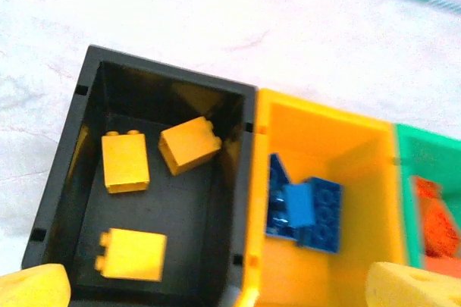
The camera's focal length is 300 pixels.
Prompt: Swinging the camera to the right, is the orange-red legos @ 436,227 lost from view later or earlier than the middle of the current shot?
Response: later

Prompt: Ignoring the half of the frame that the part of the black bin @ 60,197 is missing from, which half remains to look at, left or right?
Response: left

